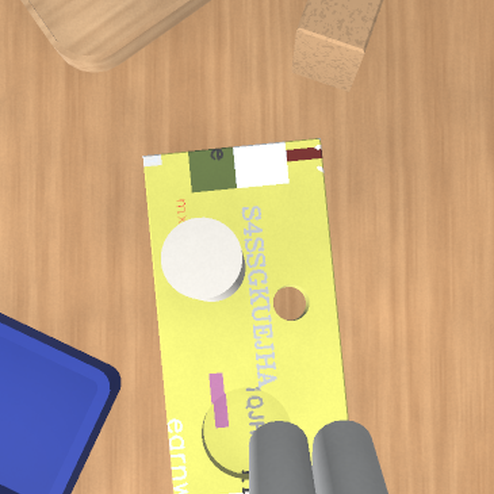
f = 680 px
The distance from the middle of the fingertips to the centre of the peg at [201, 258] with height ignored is 4.6 centimeters.
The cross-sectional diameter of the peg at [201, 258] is 2.2 centimeters.
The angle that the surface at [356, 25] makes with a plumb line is 90 deg.
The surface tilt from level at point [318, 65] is 90 deg.
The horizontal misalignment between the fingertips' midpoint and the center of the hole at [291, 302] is 2.8 centimeters.
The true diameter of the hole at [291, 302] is 1.2 centimeters.
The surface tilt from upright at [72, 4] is 90 deg.
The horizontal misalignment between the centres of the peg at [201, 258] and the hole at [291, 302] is 2.8 centimeters.
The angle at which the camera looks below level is 84 deg.
